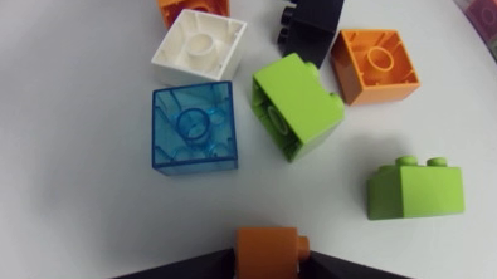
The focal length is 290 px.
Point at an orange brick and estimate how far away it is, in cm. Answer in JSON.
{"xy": [268, 268], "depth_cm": 8.8}
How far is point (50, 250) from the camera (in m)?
0.108
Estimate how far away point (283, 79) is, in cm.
9.7
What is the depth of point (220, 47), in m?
0.111
